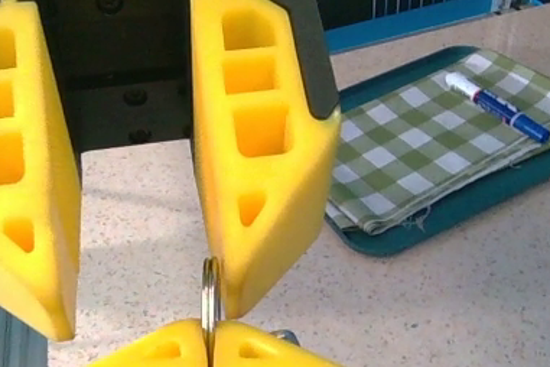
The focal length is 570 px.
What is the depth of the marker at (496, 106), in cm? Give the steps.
Actual size ≈ 12.8 cm
Opposite edges: (447, 76), (548, 138)
Apparent size = √((548 - 447)² + (138 - 76)²) = 119 px
Depth = focal length · actual size / apparent size = 570 · 12.8 / 119 = 61.3 cm
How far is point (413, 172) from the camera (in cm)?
55.9
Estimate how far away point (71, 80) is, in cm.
15.4
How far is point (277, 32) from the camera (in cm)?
11.5
